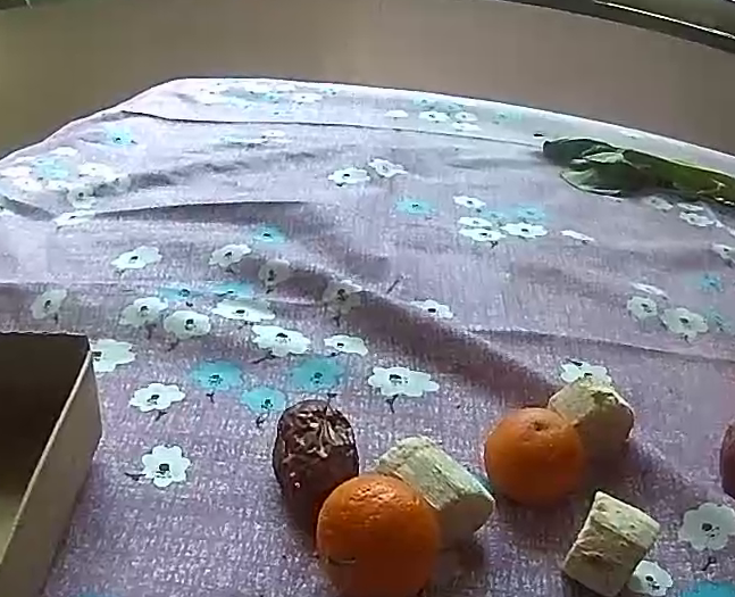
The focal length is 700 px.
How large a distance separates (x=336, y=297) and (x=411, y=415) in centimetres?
8.3

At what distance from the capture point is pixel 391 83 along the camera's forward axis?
1.330 m

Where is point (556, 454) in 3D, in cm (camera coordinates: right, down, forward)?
(6.3, 4.9, 22.1)

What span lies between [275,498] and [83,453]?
66 mm

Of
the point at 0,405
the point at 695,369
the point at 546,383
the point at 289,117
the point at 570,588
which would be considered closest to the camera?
the point at 570,588

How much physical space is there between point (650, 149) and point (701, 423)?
1.441ft

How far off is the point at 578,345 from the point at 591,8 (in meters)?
1.113

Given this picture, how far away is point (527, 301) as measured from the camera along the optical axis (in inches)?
13.82

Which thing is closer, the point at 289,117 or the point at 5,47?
the point at 289,117

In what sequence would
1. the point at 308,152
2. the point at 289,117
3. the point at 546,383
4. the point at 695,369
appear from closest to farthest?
the point at 546,383
the point at 695,369
the point at 308,152
the point at 289,117

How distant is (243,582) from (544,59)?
126.3 centimetres

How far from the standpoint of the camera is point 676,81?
4.039 ft

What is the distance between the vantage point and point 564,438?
8.80 inches

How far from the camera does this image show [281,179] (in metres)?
0.487

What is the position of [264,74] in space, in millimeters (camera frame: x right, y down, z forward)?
(-198, -459, 1352)

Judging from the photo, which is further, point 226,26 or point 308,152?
point 226,26

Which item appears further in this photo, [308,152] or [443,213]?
[308,152]

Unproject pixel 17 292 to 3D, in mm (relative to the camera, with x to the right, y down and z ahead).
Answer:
(-172, -10, 319)

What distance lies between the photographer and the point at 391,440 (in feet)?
0.832

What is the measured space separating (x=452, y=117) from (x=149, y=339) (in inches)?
17.79

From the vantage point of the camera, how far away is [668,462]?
0.236 metres

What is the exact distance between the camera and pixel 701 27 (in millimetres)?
1193

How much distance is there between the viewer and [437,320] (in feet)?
0.999
